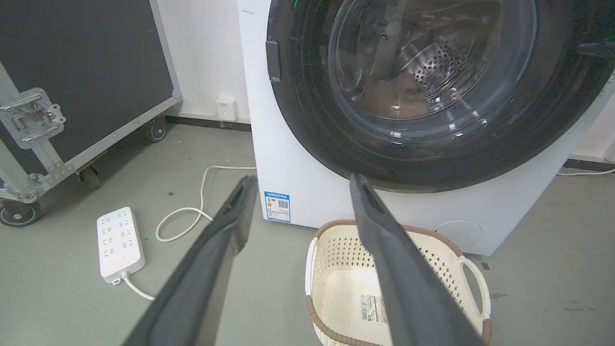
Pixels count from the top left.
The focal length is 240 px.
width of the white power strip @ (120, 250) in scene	4.3 in
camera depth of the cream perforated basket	20.4 in
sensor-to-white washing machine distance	17.3 in
